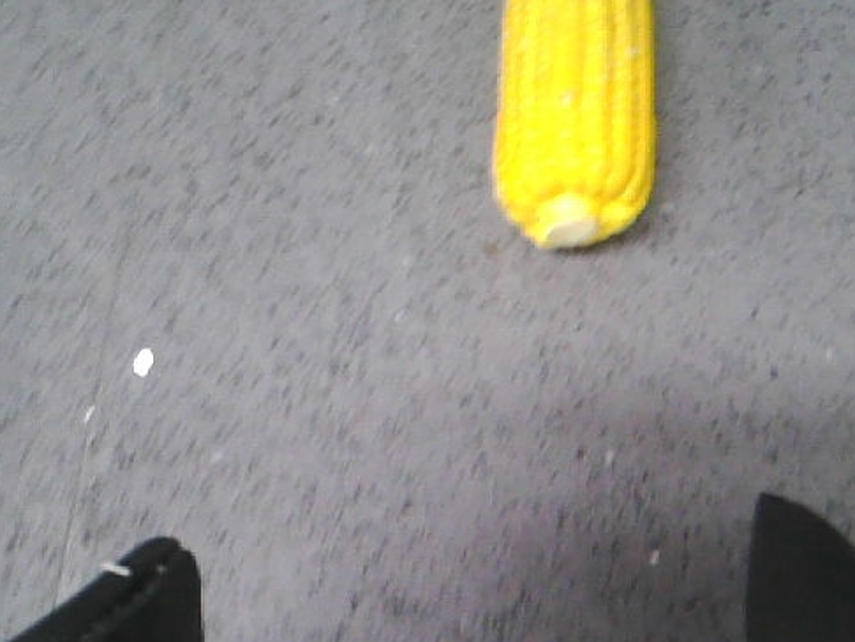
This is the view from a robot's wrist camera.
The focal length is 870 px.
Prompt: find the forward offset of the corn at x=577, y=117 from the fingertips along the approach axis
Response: ~16.8 cm

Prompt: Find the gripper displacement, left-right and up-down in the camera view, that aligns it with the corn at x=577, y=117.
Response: 2.9 cm to the right; 4.7 cm up

